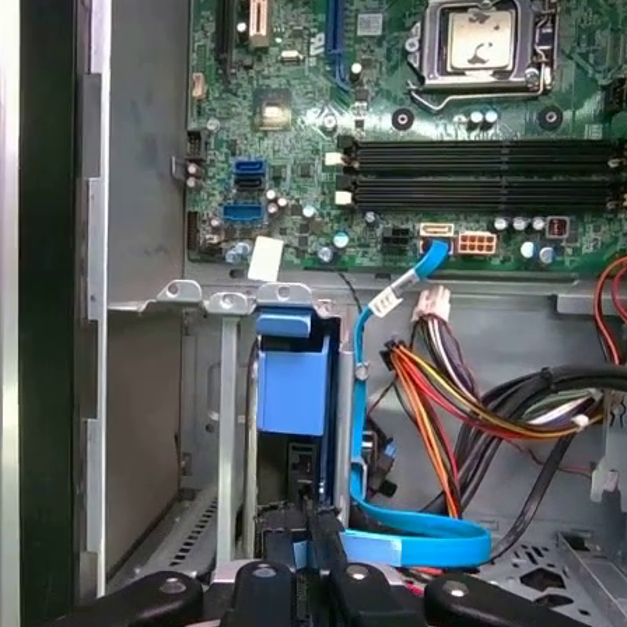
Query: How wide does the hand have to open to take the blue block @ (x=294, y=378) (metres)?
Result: 0.022 metres
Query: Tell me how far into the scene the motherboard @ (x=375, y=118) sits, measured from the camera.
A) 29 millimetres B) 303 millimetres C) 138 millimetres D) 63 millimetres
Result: B) 303 millimetres
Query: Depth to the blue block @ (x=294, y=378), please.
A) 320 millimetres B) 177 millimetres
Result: B) 177 millimetres
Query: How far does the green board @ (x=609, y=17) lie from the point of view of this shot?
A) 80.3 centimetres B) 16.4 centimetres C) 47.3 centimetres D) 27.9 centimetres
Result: D) 27.9 centimetres
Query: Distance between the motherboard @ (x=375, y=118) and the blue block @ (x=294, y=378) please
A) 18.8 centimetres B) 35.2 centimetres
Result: A) 18.8 centimetres
